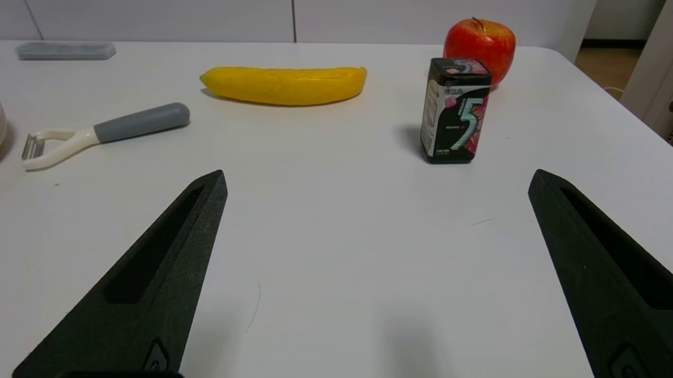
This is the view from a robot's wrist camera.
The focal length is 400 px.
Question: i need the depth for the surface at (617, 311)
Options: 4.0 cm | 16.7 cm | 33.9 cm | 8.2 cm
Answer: 8.2 cm

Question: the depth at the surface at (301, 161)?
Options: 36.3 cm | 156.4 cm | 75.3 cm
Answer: 36.3 cm

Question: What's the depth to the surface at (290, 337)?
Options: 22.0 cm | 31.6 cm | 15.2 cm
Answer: 22.0 cm

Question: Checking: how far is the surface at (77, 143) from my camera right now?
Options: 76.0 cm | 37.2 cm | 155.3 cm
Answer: 37.2 cm

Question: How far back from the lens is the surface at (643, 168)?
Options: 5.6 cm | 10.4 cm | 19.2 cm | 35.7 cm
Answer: 35.7 cm

